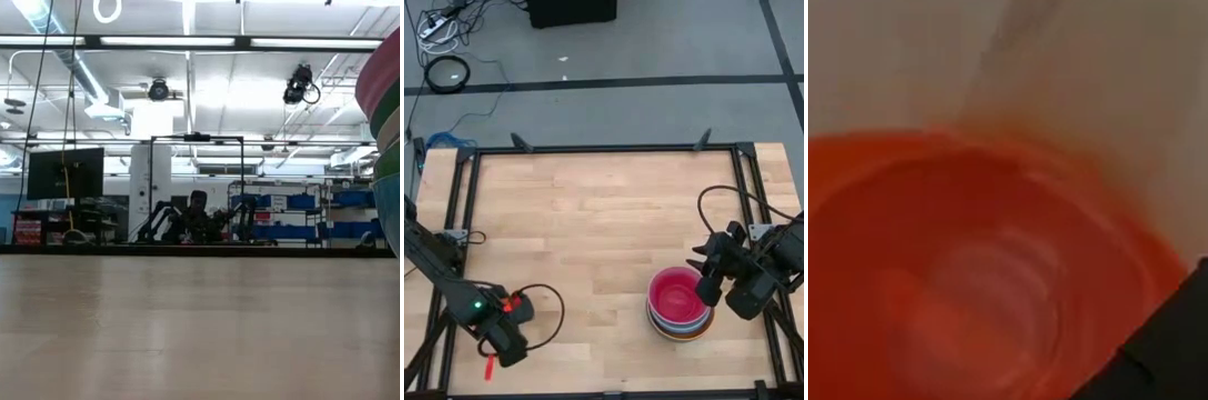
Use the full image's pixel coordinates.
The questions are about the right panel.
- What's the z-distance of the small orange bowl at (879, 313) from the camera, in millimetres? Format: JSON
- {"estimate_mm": 181}
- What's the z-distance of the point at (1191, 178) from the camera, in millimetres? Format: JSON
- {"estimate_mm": 173}
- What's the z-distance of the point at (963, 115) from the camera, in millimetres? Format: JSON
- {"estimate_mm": 175}
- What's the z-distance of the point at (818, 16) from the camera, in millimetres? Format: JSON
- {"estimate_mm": 172}
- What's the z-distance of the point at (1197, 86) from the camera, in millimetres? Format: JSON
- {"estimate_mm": 166}
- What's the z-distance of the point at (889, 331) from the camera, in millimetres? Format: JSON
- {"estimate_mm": 181}
